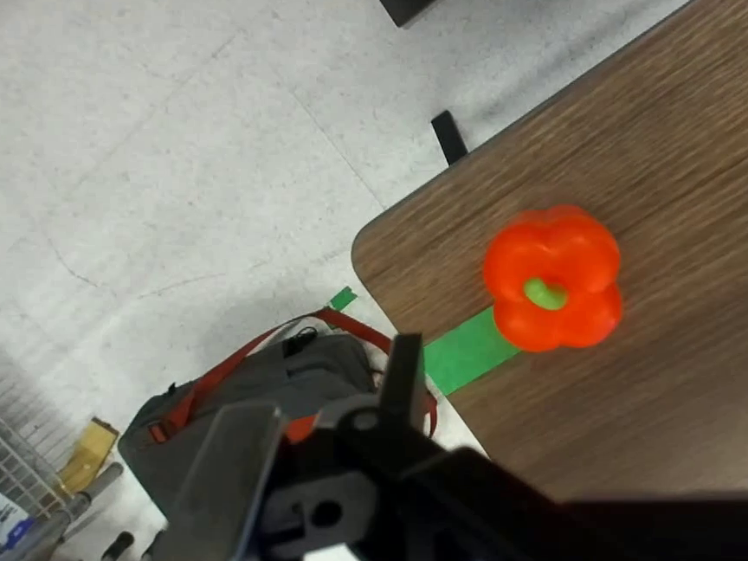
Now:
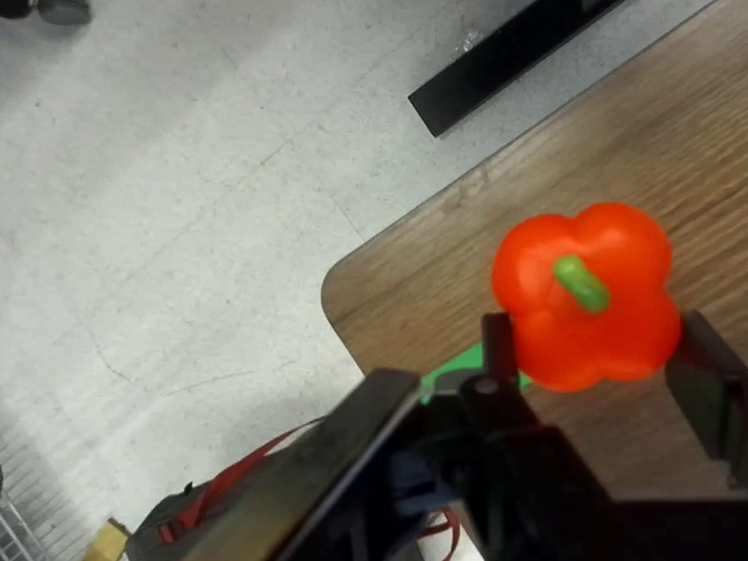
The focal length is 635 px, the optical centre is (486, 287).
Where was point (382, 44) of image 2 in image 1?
out of view
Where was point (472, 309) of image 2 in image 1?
hidden
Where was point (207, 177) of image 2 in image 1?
[154, 70]
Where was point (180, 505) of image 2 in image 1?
[168, 406]
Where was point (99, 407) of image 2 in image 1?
[67, 312]
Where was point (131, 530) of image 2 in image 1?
[118, 429]
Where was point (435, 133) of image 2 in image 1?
[399, 23]
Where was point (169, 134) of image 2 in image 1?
[105, 22]
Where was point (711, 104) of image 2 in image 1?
[725, 75]
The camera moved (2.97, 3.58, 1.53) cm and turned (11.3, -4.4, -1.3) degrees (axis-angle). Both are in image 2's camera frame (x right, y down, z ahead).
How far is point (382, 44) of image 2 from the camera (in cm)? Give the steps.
Match in image 1: out of view, so can't triangulate
Depth ~ 93.9 cm
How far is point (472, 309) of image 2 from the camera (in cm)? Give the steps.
Match in image 1: hidden, so can't triangulate
Depth ~ 24.8 cm
